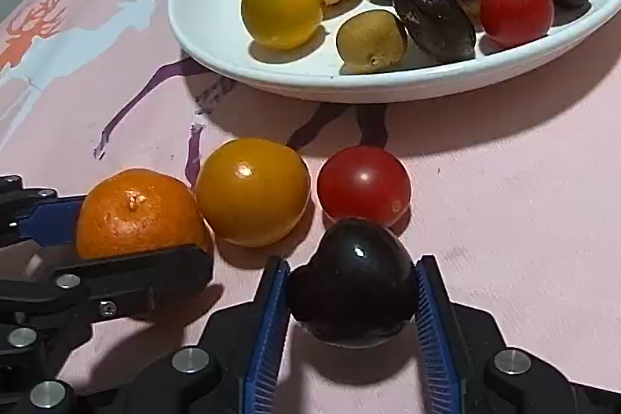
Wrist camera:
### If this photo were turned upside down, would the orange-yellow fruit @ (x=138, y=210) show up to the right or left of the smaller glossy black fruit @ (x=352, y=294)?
right

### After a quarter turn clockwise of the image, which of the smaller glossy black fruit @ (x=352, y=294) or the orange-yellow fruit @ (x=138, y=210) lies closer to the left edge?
the smaller glossy black fruit

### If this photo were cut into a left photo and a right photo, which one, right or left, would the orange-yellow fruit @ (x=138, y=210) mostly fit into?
left

